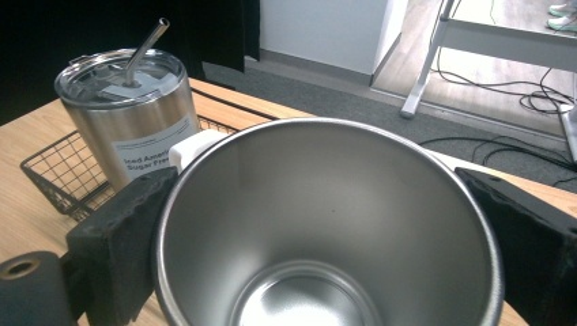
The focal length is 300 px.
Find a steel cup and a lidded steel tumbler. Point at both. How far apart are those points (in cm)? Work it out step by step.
Steel cup: at (327, 219), depth ≈ 11.2 cm
Lidded steel tumbler: at (128, 114), depth ≈ 19.5 cm
Gap across the image ≈ 13.2 cm
Depth gap = 19.5 − 11.2 = 8.3 cm
Distance = √(gap across the image² + depth gap²) = √(13.2² + 8.3²) = 15.6 cm
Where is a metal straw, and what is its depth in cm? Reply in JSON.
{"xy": [146, 41], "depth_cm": 18.7}
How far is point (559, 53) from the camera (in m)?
1.443
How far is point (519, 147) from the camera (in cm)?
141.8
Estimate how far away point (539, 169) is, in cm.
131.9
